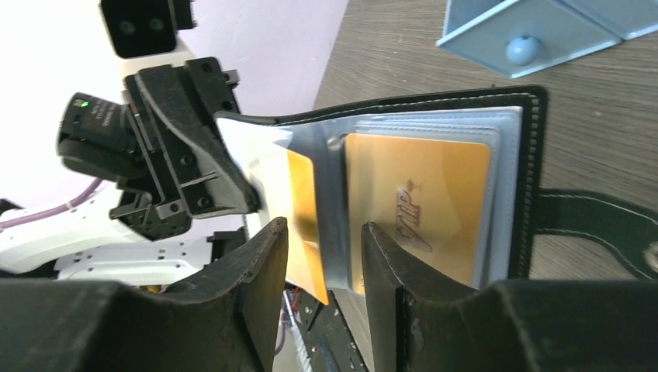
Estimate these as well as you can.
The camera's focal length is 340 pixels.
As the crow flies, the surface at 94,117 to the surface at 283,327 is 44.9cm.
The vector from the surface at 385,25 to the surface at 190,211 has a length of 38.6cm.
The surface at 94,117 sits 26.3cm from the camera.
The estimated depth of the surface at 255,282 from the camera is 8.1cm.
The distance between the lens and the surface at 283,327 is 58.1cm.
